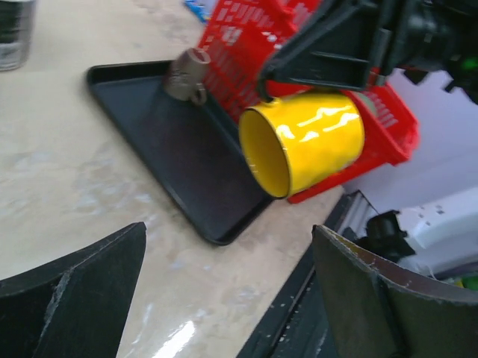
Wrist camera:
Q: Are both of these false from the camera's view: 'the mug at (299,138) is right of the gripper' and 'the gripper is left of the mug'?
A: no
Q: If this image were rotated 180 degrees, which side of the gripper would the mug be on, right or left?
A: left
